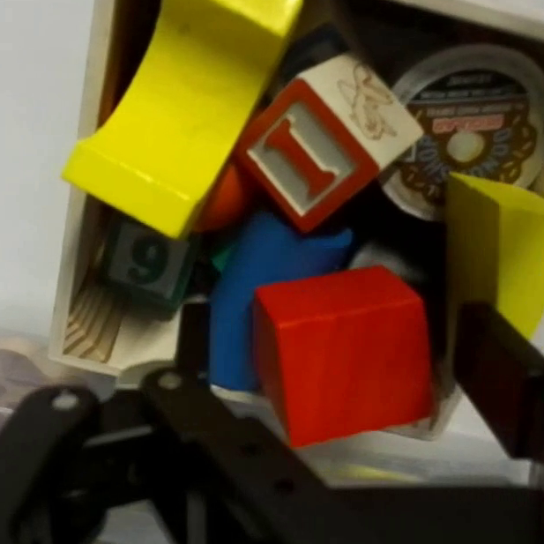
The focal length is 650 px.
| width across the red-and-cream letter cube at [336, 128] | 4.0 centimeters |
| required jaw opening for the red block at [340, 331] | 4.6 centimeters |
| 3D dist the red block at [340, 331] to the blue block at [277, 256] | 3.0 centimeters |
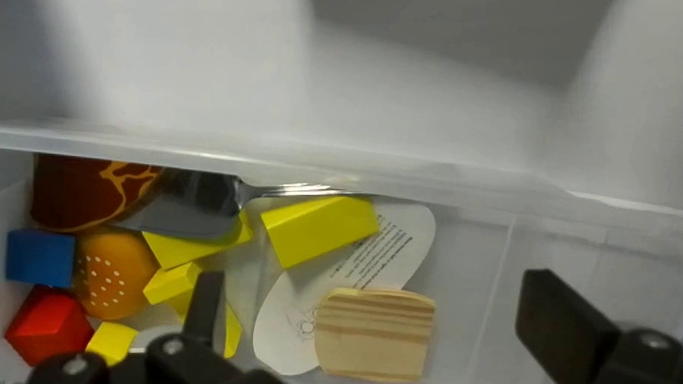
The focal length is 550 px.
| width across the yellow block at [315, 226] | 3.0 centimeters |
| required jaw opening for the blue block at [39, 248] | 3.7 centimeters |
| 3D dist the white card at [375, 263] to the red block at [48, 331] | 18.8 centimeters |
